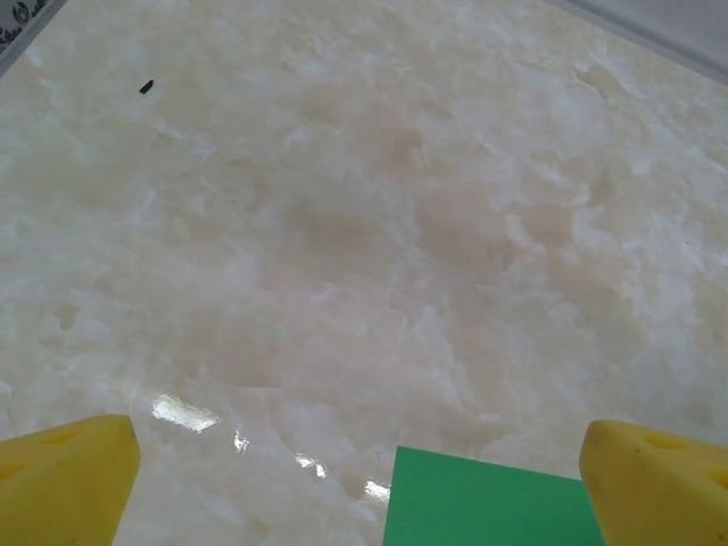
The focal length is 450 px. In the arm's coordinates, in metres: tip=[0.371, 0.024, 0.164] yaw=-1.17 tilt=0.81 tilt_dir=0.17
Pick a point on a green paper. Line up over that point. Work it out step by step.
Green paper: pixel (448, 499)
Where the gripper would land: (290, 433)
Error right in the image ≈ 0.086 m
Error up in the image ≈ -0.033 m
Image right, in the arm's axes = (cos(yaw), sin(yaw)) = (cos(-1.17), sin(-1.17)) = (0.390, -0.921)
Image up, in the arm's axes = (-sin(yaw), cos(yaw)) = (0.921, 0.390)
Move = error right × image right + error up × image up = 0.086 × (0.390, -0.921) + (-0.033) × (0.921, 0.390) = (0.003, -0.092) m
New position = tip + move = (0.371, 0.024) + (0.003, -0.092) = (0.374, -0.068) m
Length of the move = √(0.003² + (-0.092)²) = 0.092 m
Lined up to begin with (within 0.02 m)? 0.092 ≥ 0.02, so no
